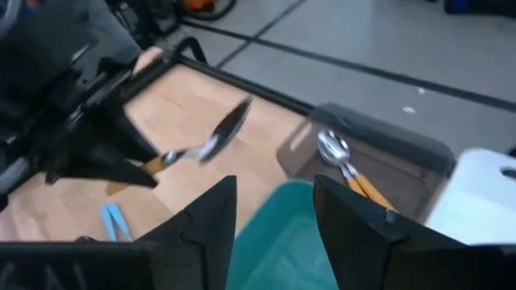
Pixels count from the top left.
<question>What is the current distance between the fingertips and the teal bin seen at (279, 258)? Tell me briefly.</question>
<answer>Distance from the fingertips to the teal bin: 31.4 centimetres.</answer>
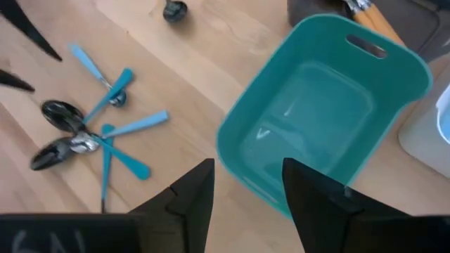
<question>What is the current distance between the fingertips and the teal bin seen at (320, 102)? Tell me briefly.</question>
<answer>Distance from the fingertips to the teal bin: 23.2 centimetres.</answer>
